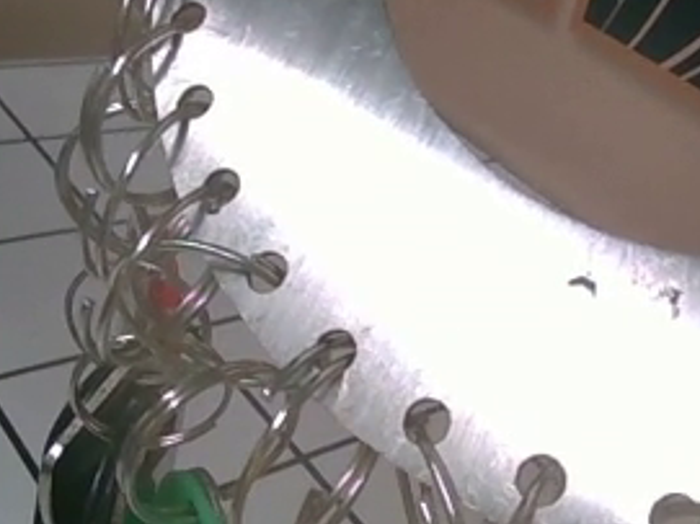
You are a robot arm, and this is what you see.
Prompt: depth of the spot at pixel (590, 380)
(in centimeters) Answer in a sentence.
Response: The camera sees the spot at pixel (590, 380) at a depth of 8.3 centimeters.

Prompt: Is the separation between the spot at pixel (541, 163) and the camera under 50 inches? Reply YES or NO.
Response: YES

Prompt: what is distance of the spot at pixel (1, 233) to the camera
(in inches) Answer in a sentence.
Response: The z-distance from the camera to the spot at pixel (1, 233) is 21.9 inches.

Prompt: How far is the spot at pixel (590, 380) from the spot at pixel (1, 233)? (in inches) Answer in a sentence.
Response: The direct distance between the spot at pixel (590, 380) and the spot at pixel (1, 233) works out to 20.2 inches.

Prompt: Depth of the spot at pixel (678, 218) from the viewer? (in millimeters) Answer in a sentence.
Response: Measured from the camera, the spot at pixel (678, 218) is 673 millimeters away.

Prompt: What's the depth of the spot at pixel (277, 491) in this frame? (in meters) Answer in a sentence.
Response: In this image, the depth of the spot at pixel (277, 491) is roughly 0.437 meters.

